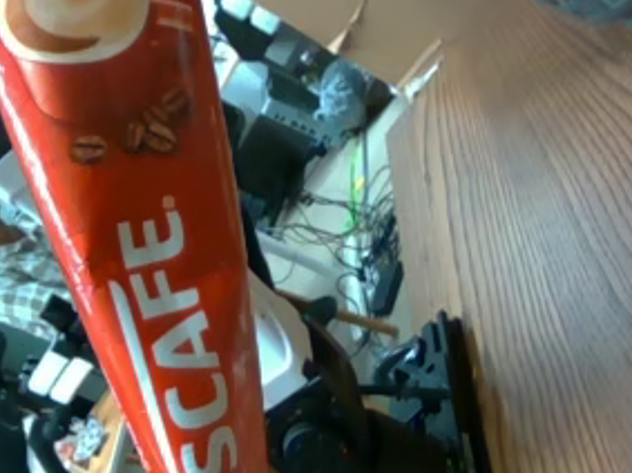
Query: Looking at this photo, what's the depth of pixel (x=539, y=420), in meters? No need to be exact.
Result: Estimated at 0.46 m.
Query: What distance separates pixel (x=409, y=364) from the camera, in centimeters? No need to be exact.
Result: Approximately 58 cm.
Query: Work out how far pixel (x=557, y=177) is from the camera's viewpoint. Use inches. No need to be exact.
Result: Approximately 23 in.
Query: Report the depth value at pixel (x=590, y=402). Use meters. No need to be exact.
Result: The camera is 0.44 m from pixel (x=590, y=402).
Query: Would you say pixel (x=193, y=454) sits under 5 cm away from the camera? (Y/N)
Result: N
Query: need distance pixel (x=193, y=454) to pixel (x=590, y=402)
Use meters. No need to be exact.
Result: Around 0.40 m.
